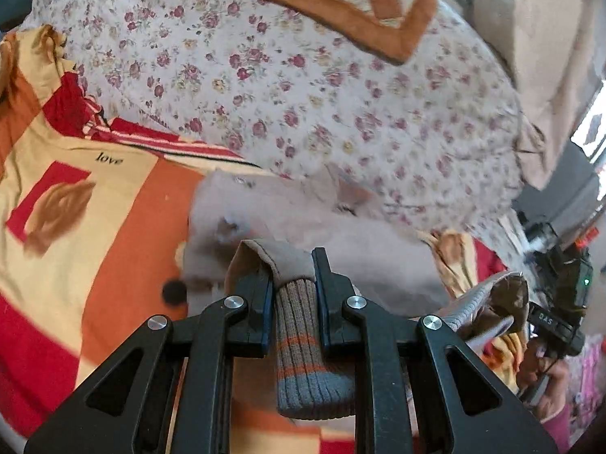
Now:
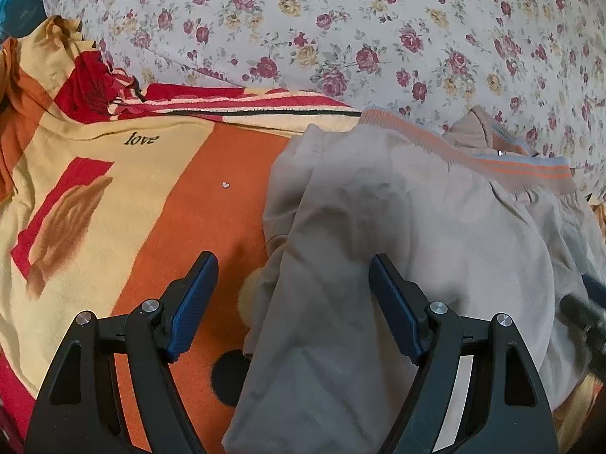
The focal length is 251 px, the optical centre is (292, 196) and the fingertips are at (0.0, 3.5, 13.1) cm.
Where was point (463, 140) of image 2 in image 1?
[315, 185]
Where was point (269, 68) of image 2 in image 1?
[197, 126]
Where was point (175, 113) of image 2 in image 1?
[132, 145]
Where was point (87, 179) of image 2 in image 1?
[71, 180]
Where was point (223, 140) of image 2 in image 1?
[164, 169]
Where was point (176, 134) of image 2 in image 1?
[133, 160]
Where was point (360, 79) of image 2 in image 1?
[252, 141]
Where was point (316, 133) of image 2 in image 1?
[219, 174]
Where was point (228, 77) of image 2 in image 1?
[170, 126]
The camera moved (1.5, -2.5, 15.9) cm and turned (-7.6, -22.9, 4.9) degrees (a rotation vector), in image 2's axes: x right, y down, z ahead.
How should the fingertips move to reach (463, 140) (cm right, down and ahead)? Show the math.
Same point in image 1: (315, 185)
Lens distortion: too large to triangulate
Estimated depth ≈ 22.1 cm
Right of the camera ≈ 18.5 cm
Down from the camera ≈ -6.0 cm
Offset = (right, down, depth) − fingertips = (18.5, -6.0, 22.1) − (0.0, 3.5, 13.1) = (18.5, -9.5, 9.0) cm
Would closing now pinch that exact spot? no
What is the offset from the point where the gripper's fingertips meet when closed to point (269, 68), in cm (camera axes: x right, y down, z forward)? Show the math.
Same point in image 1: (197, 126)
Lens distortion: too large to triangulate
Estimated depth ≈ 25.3 cm
Right of the camera ≈ -2.6 cm
Down from the camera ≈ -14.3 cm
Offset = (right, down, depth) − fingertips = (-2.6, -14.3, 25.3) − (0.0, 3.5, 13.1) = (-2.6, -17.8, 12.2) cm
Would closing now pinch that exact spot? no
